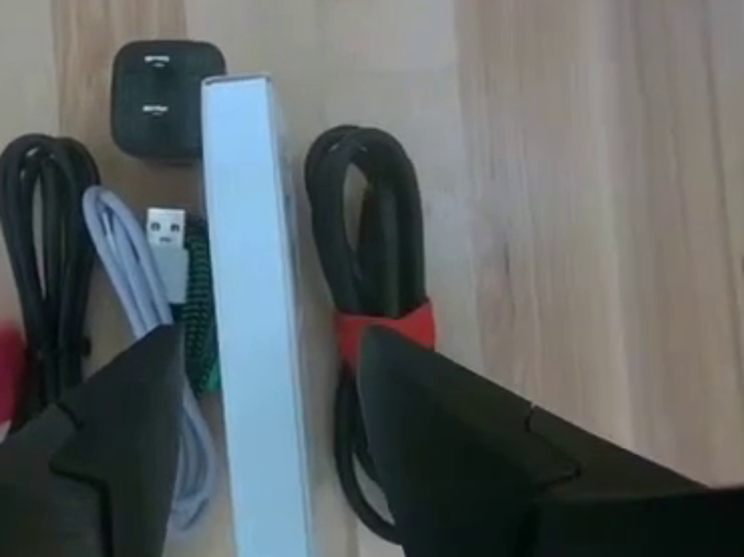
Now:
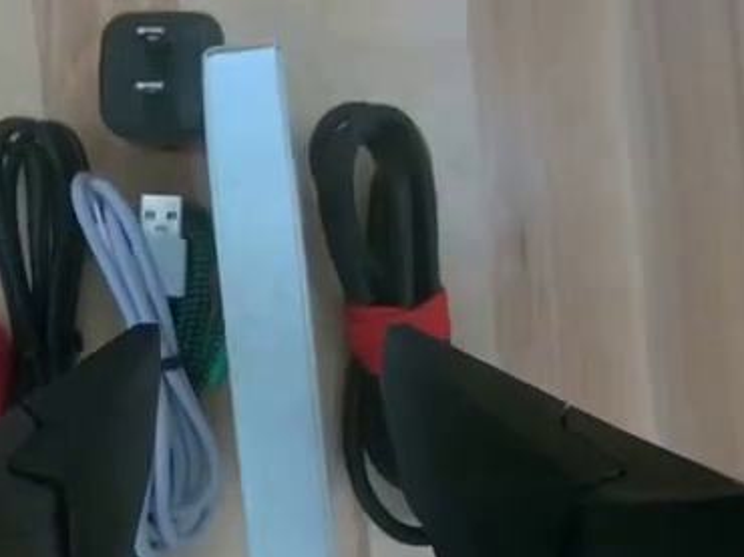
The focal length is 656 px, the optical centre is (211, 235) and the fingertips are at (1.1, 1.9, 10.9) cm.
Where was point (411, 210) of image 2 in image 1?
[396, 226]
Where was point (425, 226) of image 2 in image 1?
[410, 241]
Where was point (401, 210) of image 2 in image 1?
[387, 226]
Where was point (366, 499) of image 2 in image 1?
[354, 498]
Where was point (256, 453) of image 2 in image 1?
[244, 451]
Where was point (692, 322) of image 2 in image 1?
[669, 337]
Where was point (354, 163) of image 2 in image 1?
[345, 182]
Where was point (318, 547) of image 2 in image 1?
[299, 539]
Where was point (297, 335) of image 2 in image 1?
[282, 341]
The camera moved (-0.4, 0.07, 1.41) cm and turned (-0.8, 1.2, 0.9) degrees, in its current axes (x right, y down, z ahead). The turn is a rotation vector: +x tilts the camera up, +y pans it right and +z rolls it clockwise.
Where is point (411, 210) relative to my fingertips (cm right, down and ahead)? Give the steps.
Match in image 1: (396, 226)
Lens distortion: small
With the camera's turn undone = (396, 226) rotated by (0.8, -1.2, -0.9) degrees = (381, 214)
Shift in x = 381 - 411 = -30 px
Pixels from centre = 381 - 211 = 170 px
Depth = (focal length * move right - pixels from centre * move ahead) / shift = (656 * (-0.4) - 170 * 1.41) / (-30) = (-262.4 - 239.7) / (-30) = -502.1 / (-30) = 16.7 cm
Right of the camera = (x - centre x) * depth / focal length = (411 - 211) * 16.7 / 656 = 5.1 cm
Down from the camera = (y - centre y) * depth / focal length = (210 - 235) * 16.7 / 656 = -0.6 cm
From the fingertips = (right, down, depth) - fingertips = (5.1, -0.6, 16.7) - (1.1, 1.9, 10.9) = (4.0, -2.5, 5.8) cm
Between the fingers? no
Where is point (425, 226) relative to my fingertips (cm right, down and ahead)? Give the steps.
Match in image 1: (410, 241)
Lens distortion: small
With the camera's turn undone = (410, 241) rotated by (0.8, -1.2, -0.9) degrees = (395, 229)
Shift in x = 395 - 425 = -30 px
Pixels from centre = 395 - 211 = 184 px
Depth = (focal length * move right - pixels from centre * move ahead) / shift = (656 * (-0.4) - 184 * 1.41) / (-30) = (-262.4 - 259.44) / (-30) = -521.84 / (-30) = 17.4 cm
Right of the camera = (x - centre x) * depth / focal length = (425 - 211) * 17.4 / 656 = 5.7 cm
Down from the camera = (y - centre y) * depth / focal length = (226 - 235) * 17.4 / 656 = -0.2 cm
From the fingertips = (right, down, depth) - fingertips = (5.7, -0.2, 17.4) - (1.1, 1.9, 10.9) = (4.6, -2.1, 6.5) cm
Between the fingers? no
